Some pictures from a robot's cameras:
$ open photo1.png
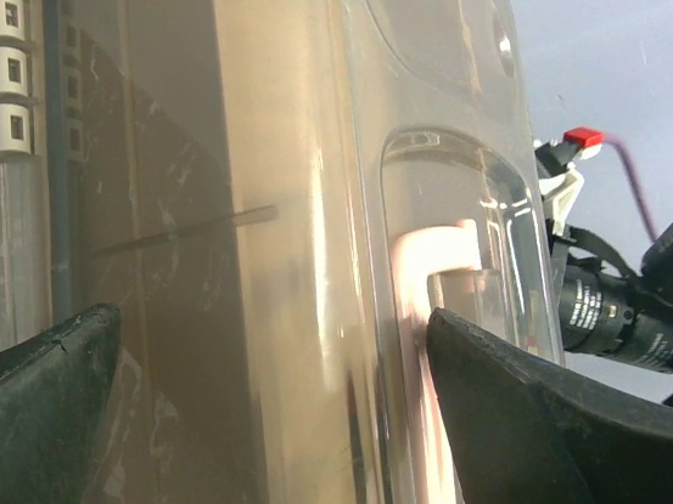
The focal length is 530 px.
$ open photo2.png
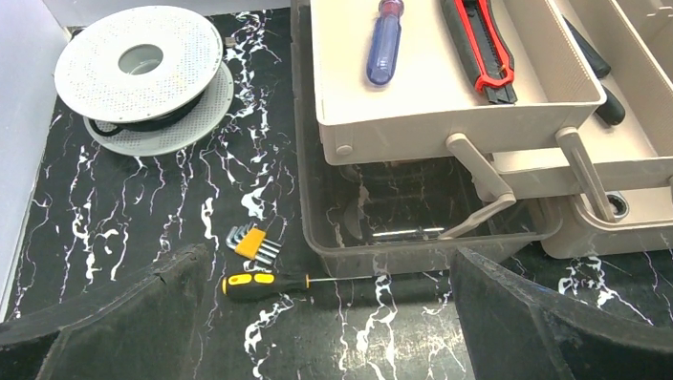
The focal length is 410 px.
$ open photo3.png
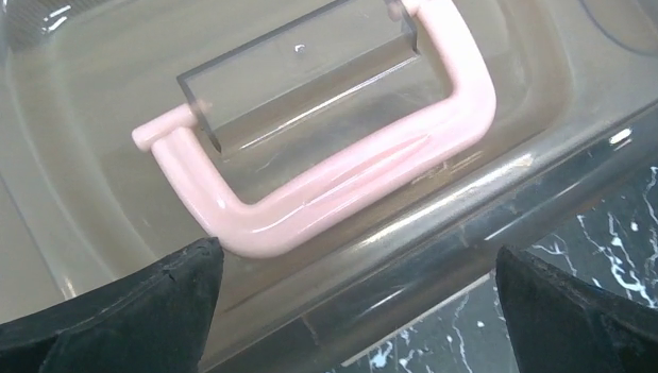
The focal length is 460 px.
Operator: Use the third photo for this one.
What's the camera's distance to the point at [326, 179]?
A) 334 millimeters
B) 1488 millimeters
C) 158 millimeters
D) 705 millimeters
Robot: C
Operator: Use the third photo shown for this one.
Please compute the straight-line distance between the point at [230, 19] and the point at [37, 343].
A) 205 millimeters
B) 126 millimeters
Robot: A
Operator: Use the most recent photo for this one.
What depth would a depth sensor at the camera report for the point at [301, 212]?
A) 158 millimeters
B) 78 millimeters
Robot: A
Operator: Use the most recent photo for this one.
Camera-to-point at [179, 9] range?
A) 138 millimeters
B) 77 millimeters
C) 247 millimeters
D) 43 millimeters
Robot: C
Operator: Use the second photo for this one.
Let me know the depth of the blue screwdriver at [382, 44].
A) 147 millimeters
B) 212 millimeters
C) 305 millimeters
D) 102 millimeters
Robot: C
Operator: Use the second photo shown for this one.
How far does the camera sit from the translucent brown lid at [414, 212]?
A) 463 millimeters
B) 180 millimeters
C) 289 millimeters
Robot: A
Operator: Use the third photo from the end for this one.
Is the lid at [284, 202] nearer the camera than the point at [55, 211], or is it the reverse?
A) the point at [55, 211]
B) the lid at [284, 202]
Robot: B
